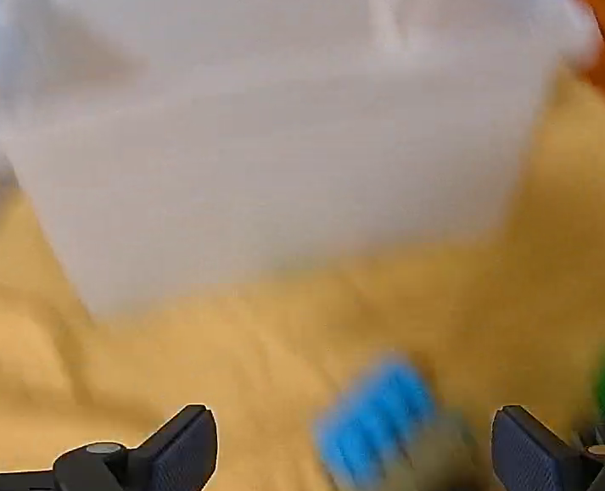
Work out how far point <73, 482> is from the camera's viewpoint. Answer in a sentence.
The distance between the camera and point <73, 482> comes out to 0.086 m.
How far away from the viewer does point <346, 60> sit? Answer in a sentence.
Point <346, 60> lies at roughly 0.225 m from the camera.
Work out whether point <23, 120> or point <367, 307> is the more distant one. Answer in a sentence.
Of point <23, 120> and point <367, 307>, the more distant from the viewpoint is point <367, 307>.
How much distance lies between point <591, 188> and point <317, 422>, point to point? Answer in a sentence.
distance from point <591, 188> to point <317, 422> is roughly 0.228 m
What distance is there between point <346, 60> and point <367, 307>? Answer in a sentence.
Point <346, 60> and point <367, 307> are 0.135 m apart.
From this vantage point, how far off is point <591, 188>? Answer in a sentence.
Point <591, 188> lies at roughly 0.361 m from the camera.
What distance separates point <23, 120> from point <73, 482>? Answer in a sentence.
Going straight from point <23, 120> to point <73, 482> covers 0.158 m.
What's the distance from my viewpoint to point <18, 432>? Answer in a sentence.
The distance between the lens and point <18, 432> is 0.258 m.
